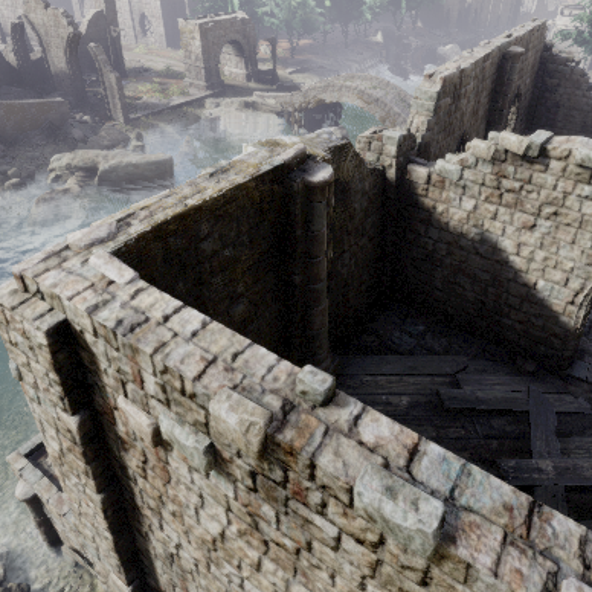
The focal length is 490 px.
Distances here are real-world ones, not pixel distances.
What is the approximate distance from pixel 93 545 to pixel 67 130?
33.2 meters

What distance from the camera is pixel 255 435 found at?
447cm

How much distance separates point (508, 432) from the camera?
39.1 feet

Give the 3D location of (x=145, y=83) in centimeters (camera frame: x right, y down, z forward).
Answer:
(-1346, -1941, 4376)

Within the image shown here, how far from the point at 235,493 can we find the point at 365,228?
8.96 metres

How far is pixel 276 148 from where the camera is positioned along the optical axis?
31.4 ft

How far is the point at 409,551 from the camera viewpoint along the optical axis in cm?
411

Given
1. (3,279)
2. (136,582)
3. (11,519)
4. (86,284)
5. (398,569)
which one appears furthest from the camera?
(3,279)

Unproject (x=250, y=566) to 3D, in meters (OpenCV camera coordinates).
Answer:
(-0.48, 3.16, 6.49)

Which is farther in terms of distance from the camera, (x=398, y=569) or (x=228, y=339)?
(x=228, y=339)

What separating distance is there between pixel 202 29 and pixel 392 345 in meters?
39.3

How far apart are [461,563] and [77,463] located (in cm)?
599

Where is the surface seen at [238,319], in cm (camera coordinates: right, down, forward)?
(-105, 39, 978)

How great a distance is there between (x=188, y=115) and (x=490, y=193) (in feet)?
117

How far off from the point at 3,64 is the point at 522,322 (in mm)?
45213

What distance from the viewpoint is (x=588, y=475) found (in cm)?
1086

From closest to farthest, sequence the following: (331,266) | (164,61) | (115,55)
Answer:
(331,266) → (115,55) → (164,61)

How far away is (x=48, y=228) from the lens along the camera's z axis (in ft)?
94.8

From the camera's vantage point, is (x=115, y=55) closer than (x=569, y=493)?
No

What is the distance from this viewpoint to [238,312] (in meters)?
9.66

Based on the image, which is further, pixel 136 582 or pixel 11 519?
pixel 11 519

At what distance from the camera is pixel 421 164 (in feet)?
43.6

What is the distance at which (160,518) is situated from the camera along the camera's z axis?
785 cm
